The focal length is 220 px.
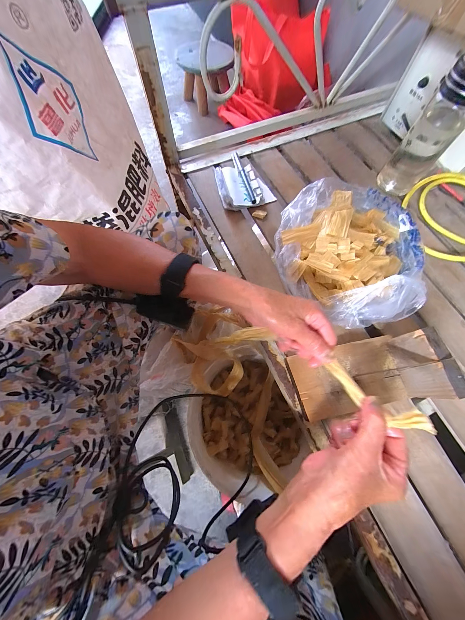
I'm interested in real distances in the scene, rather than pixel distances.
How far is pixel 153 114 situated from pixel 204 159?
11.7cm

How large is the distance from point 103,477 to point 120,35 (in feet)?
5.74

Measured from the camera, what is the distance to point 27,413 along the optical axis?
0.20 metres

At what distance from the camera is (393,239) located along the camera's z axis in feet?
1.29

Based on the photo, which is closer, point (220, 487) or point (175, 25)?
point (220, 487)

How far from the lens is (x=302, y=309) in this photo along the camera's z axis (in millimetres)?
252

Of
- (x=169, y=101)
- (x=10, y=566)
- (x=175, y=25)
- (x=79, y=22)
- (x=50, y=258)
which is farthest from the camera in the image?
(x=175, y=25)

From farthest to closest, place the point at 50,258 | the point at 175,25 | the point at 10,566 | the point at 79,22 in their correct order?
the point at 175,25 → the point at 79,22 → the point at 50,258 → the point at 10,566

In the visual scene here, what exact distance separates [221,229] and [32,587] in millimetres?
453

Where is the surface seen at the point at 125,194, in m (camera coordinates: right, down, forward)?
(-0.180, -0.193, 0.374)

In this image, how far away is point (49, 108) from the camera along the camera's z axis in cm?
25.3

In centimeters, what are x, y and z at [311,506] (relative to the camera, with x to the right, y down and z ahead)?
(6.7, 16.7, 18.9)

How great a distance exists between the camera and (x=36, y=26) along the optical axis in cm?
23.4

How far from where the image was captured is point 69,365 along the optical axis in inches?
11.47

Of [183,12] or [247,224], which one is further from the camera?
[183,12]

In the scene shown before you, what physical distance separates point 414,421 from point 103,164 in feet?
1.62

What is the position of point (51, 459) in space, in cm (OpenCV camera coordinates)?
(-17.7, 14.6, 21.9)

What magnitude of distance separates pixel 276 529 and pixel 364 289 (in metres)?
0.29

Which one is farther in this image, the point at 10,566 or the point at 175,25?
the point at 175,25

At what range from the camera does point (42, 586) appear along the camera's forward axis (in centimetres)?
18.1

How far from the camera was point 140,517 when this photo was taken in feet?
0.88

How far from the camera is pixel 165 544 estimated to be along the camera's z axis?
256 millimetres

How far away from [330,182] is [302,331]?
33.4cm
